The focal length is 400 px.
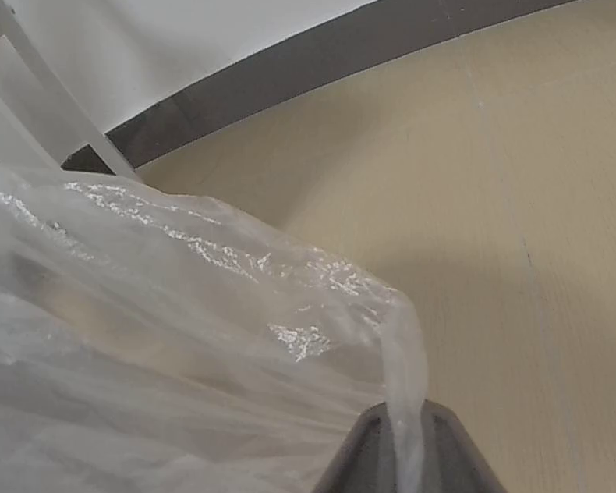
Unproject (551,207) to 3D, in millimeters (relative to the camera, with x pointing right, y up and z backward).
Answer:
(184, 27, -270)

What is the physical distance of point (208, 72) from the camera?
637 millimetres

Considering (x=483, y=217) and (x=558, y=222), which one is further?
(x=483, y=217)

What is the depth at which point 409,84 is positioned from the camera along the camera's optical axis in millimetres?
494

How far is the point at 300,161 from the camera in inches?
19.65

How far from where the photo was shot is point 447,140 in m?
0.383

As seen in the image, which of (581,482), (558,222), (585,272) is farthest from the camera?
(558,222)

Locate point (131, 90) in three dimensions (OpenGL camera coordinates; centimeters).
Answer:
(-32.6, 26.7, -68.3)

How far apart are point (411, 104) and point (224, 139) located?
1.102ft

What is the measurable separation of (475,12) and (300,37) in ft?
0.864

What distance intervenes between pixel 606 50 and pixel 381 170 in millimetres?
297

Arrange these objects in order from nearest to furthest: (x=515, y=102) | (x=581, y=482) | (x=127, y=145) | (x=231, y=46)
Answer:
(x=581, y=482)
(x=515, y=102)
(x=231, y=46)
(x=127, y=145)

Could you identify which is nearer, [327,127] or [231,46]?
[327,127]

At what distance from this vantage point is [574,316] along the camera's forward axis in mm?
216

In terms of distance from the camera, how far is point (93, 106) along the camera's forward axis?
722mm

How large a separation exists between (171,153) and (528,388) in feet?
2.376

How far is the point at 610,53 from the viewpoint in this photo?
0.331 metres

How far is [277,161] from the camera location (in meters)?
0.528

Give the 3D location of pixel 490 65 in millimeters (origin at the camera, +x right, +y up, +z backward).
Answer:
(220, 224, -431)

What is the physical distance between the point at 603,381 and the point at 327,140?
1.337ft

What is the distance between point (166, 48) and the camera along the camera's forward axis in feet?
2.019

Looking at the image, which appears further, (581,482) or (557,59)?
(557,59)

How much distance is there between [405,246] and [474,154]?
11.7 centimetres
